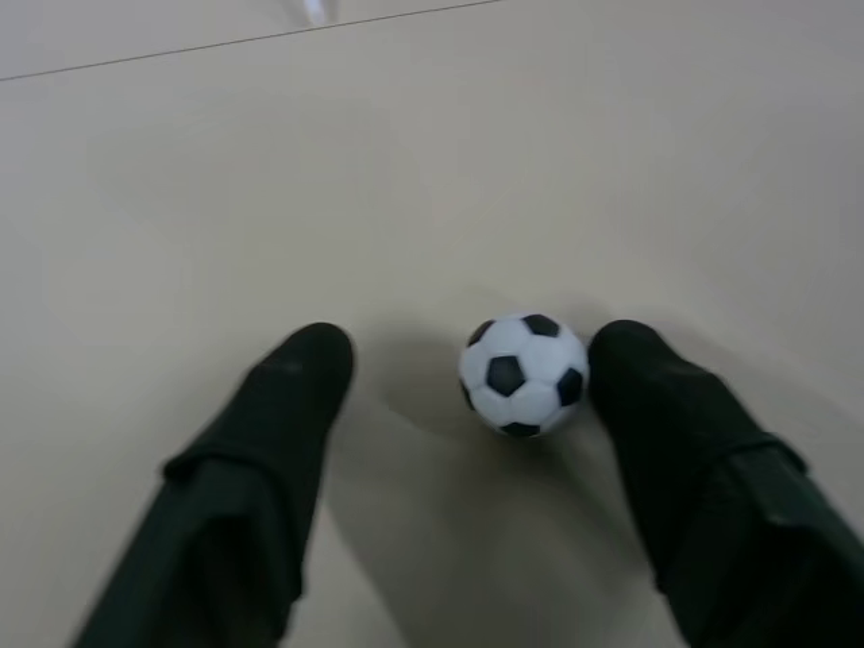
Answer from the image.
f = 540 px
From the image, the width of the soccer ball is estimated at 2.2 cm.
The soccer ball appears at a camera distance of 8.9 cm.
